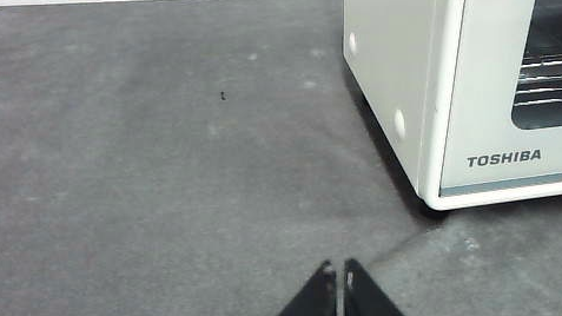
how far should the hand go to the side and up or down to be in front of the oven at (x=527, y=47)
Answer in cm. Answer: Right: 8.6 cm; up: 2.8 cm.
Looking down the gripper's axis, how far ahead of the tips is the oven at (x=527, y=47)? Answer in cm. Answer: 13.5 cm.
